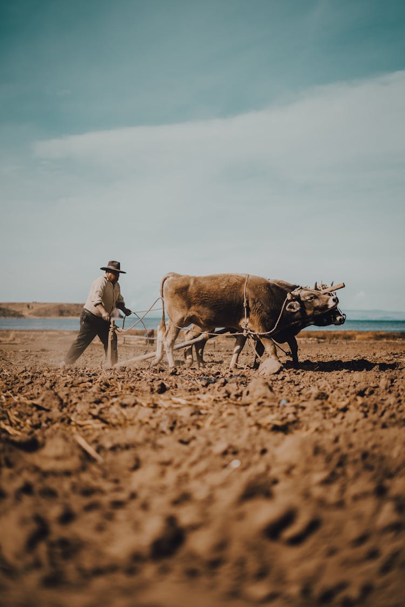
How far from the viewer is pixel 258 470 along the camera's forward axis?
244 centimetres

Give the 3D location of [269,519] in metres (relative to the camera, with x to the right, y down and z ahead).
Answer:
(0.34, 1.09, 1.95)

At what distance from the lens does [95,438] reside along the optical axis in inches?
123

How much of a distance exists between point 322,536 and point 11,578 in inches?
57.0

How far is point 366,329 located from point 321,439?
54.7 m

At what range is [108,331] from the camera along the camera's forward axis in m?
8.47

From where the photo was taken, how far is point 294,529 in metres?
1.95

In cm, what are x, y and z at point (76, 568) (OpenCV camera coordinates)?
(-56, 118, 172)

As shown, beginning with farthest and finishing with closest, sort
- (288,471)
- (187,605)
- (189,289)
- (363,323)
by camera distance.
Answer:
(363,323), (189,289), (288,471), (187,605)

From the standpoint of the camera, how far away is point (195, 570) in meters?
1.74

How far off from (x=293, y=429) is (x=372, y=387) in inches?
98.1

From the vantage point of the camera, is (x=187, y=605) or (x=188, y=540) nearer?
(x=187, y=605)

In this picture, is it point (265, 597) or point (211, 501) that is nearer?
point (265, 597)

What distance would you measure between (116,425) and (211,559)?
184 centimetres

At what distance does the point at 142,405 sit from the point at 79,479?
1.64m

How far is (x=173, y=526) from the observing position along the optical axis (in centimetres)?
194

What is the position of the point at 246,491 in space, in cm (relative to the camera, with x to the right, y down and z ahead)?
(25, 106, 216)

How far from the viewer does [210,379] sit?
574 centimetres

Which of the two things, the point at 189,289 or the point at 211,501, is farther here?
the point at 189,289

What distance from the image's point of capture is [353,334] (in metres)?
24.0

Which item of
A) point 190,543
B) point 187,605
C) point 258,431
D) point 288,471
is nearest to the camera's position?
point 187,605

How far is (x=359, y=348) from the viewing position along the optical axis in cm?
1517

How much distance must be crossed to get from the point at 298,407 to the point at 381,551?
1977mm
